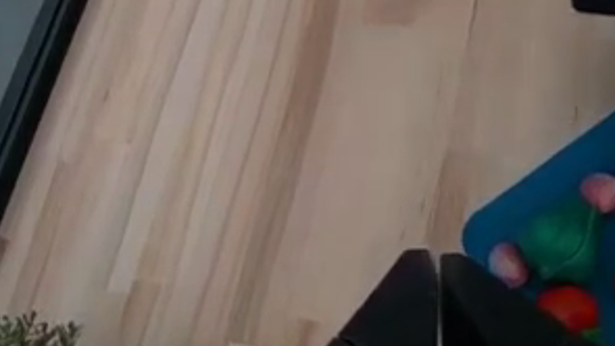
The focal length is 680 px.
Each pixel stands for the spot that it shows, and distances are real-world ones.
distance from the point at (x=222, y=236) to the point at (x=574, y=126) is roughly 10.9 in
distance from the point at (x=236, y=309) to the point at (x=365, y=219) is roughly 4.6 in
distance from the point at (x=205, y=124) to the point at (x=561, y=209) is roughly 12.1 in
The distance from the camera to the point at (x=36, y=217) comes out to 24.1 in.
